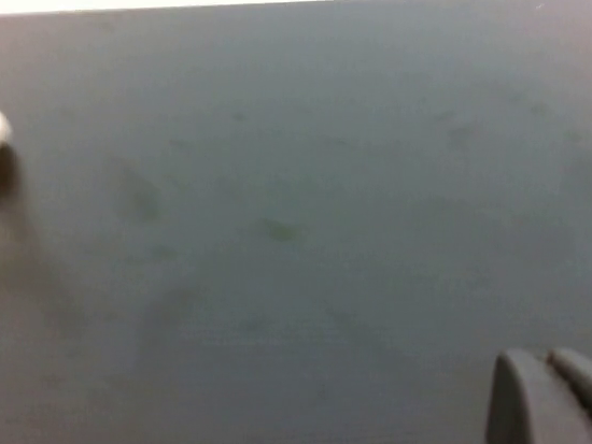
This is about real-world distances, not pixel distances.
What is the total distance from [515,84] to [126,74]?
0.233 meters

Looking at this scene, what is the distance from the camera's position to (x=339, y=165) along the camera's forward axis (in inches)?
13.18

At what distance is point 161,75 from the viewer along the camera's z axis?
389 mm

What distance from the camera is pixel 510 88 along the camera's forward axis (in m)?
0.391

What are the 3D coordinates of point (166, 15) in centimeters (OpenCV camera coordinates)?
(-8.8, -14.1, 43.9)

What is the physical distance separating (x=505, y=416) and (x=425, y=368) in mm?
143

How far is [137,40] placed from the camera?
1.365 feet

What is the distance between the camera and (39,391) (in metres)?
0.237

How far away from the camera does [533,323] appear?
0.266 metres

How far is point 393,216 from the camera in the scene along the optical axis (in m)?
0.309

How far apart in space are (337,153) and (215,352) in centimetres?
13.6

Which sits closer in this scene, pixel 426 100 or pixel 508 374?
pixel 508 374

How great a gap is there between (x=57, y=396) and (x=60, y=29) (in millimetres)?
273

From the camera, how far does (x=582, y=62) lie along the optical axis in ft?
1.356

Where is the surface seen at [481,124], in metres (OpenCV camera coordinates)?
(0.103, -0.054, 0.364)

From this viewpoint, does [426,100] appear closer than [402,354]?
No

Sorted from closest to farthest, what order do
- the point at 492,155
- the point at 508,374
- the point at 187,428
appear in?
the point at 508,374 < the point at 187,428 < the point at 492,155

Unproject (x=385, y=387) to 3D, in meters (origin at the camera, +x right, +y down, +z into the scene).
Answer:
(0.033, 0.061, 0.242)

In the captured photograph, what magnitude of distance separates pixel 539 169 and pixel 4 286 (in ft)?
0.857

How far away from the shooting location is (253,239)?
0.296m

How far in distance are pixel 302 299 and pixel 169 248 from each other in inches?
2.61

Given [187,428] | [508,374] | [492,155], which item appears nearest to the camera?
[508,374]

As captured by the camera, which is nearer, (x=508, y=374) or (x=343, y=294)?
(x=508, y=374)
